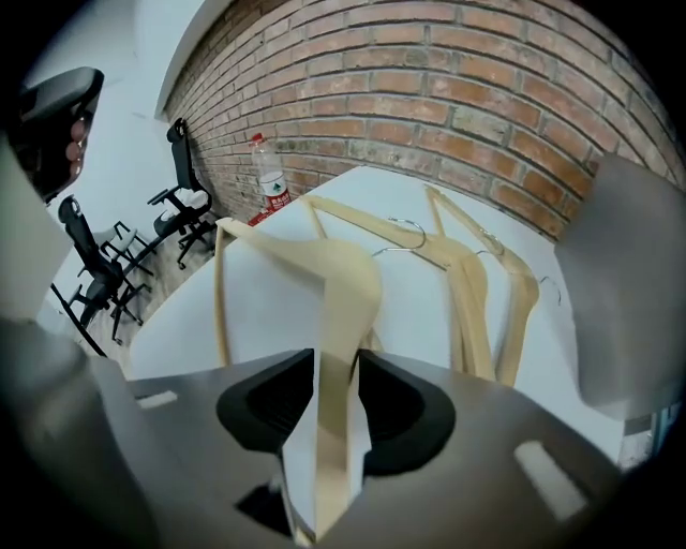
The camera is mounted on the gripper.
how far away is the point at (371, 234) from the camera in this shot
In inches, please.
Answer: 8.4 in
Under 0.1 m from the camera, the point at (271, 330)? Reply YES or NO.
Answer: NO
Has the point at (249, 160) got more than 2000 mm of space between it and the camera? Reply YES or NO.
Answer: NO
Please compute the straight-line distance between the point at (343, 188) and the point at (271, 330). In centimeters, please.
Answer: 29.0 cm
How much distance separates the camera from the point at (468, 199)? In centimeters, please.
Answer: 28.7 cm
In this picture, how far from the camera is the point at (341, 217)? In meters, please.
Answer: 0.236 m
